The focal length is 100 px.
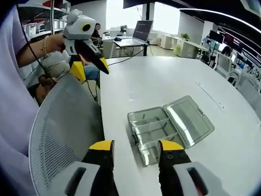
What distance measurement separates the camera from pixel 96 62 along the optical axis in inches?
9.52

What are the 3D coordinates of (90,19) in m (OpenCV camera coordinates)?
(-0.102, -0.198, 0.168)

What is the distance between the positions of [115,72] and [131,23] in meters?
4.055

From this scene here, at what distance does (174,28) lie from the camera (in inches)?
146.61

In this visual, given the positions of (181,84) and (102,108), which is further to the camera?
(181,84)

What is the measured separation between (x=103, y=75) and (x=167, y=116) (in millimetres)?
418

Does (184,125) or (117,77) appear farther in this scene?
(117,77)

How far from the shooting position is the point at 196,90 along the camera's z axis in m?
0.467

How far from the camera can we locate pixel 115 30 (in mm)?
2133

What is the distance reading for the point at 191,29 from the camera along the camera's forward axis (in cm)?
366.0

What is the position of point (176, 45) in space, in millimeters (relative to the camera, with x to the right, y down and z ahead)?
(1951, -2255, 3383)

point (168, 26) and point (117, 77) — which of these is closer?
point (117, 77)

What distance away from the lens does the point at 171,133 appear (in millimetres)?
255

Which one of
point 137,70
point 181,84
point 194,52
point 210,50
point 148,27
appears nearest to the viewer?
point 181,84

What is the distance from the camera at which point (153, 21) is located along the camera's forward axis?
0.662 m

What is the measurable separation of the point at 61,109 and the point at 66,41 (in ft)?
0.582

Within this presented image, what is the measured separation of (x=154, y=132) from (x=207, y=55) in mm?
4462

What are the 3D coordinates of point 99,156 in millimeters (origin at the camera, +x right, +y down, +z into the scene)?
(-28, 52, 71)

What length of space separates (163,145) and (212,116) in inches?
16.47

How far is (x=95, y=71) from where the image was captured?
1.013 meters

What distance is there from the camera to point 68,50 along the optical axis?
17.0 centimetres

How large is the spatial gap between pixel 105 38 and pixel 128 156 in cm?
242.1

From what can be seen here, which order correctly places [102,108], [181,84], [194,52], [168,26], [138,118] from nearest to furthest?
[138,118] < [102,108] < [181,84] < [194,52] < [168,26]
